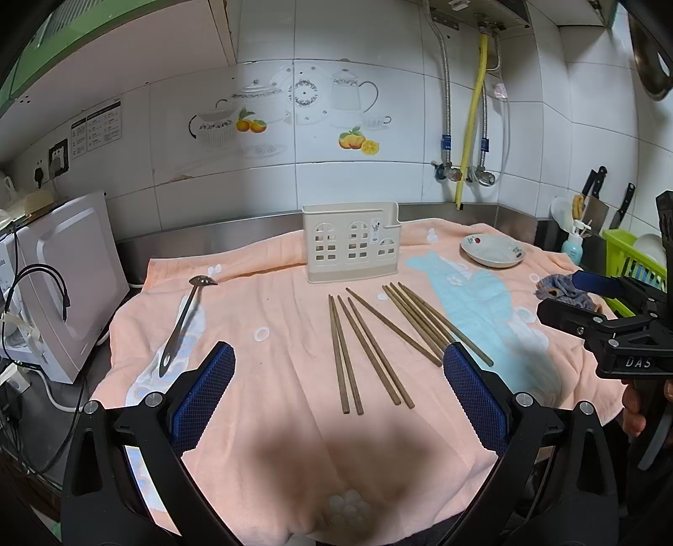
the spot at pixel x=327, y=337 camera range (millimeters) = 362
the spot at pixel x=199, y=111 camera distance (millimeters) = 408
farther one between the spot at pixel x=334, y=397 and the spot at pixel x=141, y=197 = spot at pixel x=141, y=197
